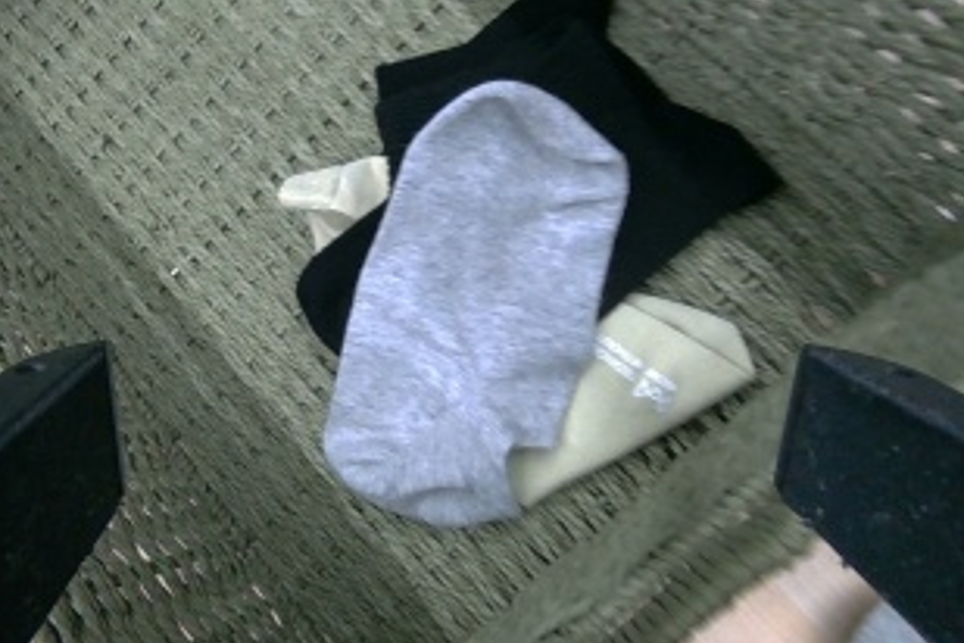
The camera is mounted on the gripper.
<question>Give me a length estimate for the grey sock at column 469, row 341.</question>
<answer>13.9 cm</answer>
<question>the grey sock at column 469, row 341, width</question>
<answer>7.6 cm</answer>
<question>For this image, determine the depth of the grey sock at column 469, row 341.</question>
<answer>21.6 cm</answer>
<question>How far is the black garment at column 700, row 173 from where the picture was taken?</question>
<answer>22.5 cm</answer>
